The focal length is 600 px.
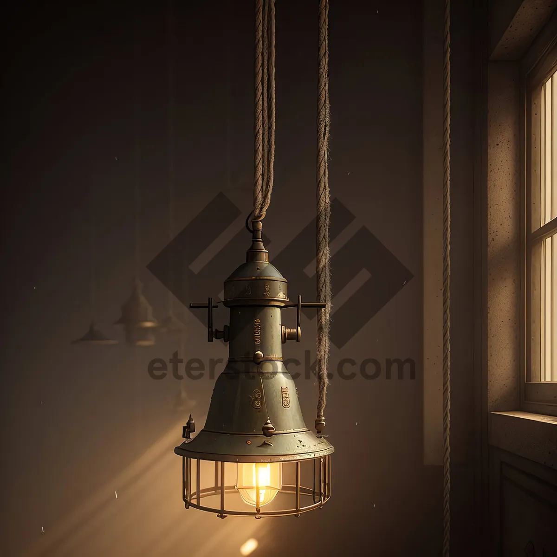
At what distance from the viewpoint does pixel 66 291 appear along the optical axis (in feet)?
5.88

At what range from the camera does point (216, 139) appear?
5.97 feet

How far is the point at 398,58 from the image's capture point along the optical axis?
5.99 feet

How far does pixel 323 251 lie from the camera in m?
1.25

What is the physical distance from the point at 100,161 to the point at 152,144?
164mm

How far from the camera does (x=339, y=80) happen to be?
5.98 ft

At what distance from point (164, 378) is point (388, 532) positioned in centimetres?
79

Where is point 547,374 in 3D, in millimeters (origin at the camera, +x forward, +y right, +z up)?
(1557, 700, -250)

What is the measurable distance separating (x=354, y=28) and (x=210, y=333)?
119 cm

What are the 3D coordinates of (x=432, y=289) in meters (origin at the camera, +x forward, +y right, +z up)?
(1.78, 0.46, -0.03)

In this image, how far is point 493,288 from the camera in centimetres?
168

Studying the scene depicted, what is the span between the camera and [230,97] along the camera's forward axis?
1.82 metres

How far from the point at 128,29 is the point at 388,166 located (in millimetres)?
902

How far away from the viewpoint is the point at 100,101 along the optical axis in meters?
1.83

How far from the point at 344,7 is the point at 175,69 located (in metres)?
0.56

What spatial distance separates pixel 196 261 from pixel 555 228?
986mm

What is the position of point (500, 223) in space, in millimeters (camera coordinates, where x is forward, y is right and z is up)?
(1688, 628, 154)

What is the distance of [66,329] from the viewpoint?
1.79 metres
